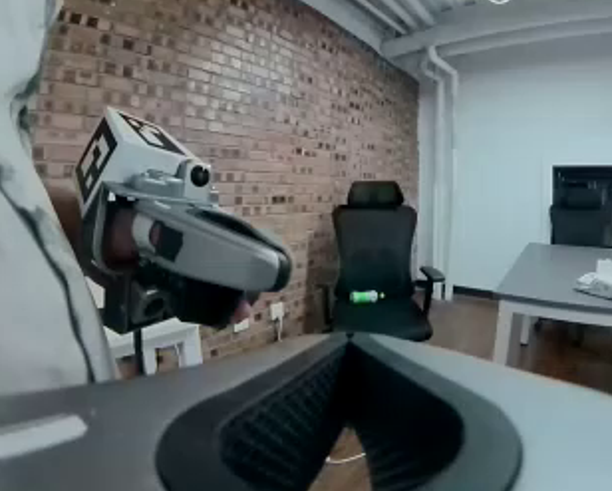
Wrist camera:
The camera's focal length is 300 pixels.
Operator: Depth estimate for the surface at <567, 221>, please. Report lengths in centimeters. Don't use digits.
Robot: One hundred ninety centimetres
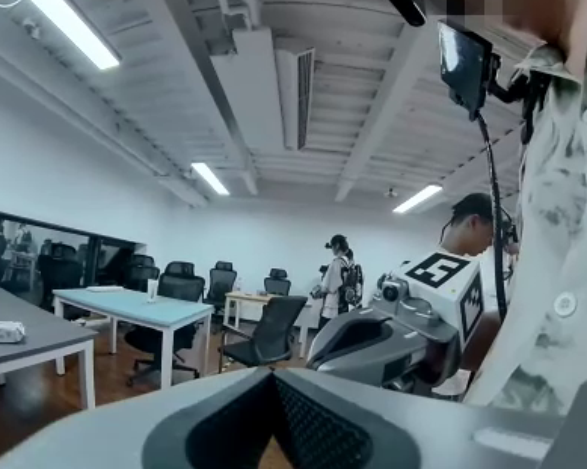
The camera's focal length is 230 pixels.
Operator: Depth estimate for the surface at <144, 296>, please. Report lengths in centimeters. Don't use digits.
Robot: One hundred eighty centimetres
